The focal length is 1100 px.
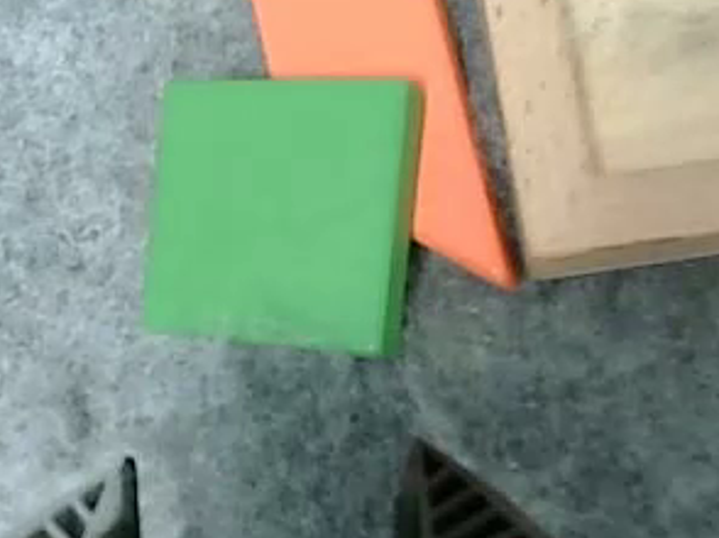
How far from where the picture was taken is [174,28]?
0.540ft

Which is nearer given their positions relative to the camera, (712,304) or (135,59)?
(712,304)

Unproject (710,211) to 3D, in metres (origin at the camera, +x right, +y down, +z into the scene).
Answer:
(0.043, -0.007, 0.144)

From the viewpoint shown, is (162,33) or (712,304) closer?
(712,304)

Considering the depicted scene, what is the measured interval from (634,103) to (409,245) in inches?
1.33

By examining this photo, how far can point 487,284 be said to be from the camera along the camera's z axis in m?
0.15

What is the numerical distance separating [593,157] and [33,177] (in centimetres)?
8.0

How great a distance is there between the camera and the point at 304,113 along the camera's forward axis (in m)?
0.15

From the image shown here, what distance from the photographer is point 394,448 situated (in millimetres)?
143

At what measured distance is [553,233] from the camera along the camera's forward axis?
14.5 centimetres

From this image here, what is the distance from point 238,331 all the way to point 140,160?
3.5 centimetres

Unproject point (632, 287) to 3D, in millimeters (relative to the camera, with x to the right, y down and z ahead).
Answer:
(34, 2, 145)

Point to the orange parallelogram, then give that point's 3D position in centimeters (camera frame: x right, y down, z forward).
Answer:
(363, 50), at (0.0, -3.0, 15.4)

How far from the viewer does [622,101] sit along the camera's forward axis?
149 mm

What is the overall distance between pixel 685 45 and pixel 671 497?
58mm

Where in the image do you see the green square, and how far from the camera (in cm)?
(282, 213), 14.3 cm

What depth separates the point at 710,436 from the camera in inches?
5.49

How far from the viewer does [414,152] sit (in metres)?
0.15

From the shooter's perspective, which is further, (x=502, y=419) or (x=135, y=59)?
(x=135, y=59)
